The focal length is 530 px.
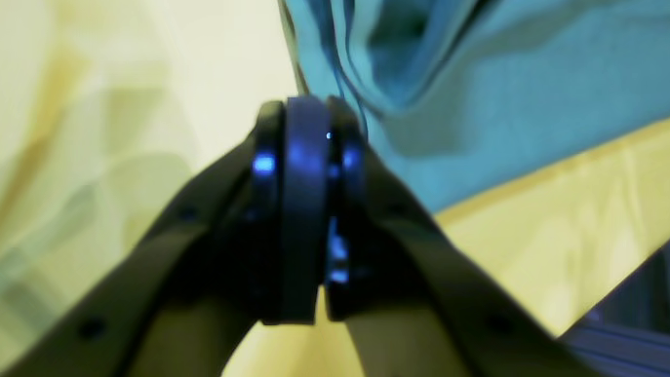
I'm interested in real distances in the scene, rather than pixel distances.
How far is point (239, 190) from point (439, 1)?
0.467ft

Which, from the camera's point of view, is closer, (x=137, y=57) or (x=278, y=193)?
(x=278, y=193)

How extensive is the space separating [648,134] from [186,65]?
317mm

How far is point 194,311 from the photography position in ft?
0.265

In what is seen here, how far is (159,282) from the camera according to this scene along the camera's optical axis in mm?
72

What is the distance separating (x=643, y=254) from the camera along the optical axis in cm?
34.1

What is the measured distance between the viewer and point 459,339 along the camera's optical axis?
64 mm

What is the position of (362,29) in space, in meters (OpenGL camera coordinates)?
(0.009, 0.057, -0.190)

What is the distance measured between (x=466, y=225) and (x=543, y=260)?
0.062 m

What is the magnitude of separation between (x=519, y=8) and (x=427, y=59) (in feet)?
0.217

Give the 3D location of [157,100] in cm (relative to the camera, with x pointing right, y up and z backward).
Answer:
(-5.1, 2.5, -14.7)

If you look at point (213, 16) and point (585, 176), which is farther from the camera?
point (585, 176)

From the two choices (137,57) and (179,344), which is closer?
(179,344)

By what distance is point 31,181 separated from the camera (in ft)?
0.414

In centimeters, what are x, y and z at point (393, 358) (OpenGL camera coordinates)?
(0.9, -2.6, -8.5)

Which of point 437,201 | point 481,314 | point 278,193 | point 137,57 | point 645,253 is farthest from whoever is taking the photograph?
point 645,253

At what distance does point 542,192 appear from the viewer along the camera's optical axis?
275 millimetres

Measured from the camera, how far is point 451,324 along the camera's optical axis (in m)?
0.066

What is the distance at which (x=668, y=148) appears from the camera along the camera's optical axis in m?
0.375

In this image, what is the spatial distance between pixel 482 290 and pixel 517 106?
0.205 meters

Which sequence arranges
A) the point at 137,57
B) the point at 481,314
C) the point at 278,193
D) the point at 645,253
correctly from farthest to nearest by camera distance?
the point at 645,253, the point at 137,57, the point at 278,193, the point at 481,314

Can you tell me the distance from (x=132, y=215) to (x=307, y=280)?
6.5 centimetres

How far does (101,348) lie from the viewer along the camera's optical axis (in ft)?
0.198
